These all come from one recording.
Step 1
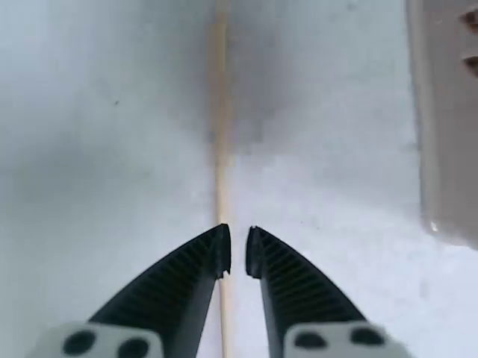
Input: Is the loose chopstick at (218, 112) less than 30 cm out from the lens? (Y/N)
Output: Y
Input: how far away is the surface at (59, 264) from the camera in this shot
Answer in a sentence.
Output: The surface at (59, 264) lies at roughly 16.0 cm from the camera.
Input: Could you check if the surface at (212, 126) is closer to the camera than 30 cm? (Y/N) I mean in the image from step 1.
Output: Y
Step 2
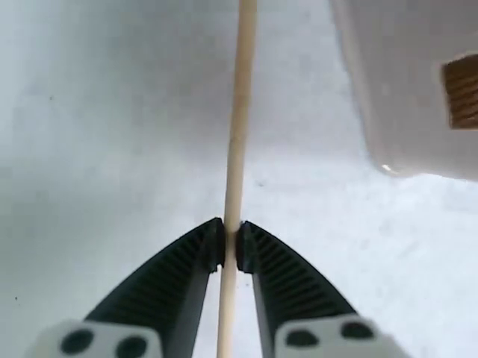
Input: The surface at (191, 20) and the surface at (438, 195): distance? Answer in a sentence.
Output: The surface at (438, 195) lies at a distance from the surface at (191, 20) of about 15.7 cm.
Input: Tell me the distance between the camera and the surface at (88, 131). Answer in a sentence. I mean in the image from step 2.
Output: The image puts the surface at (88, 131) at a depth of 16.2 cm.
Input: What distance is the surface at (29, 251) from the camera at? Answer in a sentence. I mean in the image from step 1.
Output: Measured from the camera, the surface at (29, 251) is 15.8 cm away.
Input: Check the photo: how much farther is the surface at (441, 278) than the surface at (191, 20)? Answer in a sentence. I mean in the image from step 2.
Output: From the camera, the surface at (441, 278) is more distant than the surface at (191, 20) by 2.5 cm.
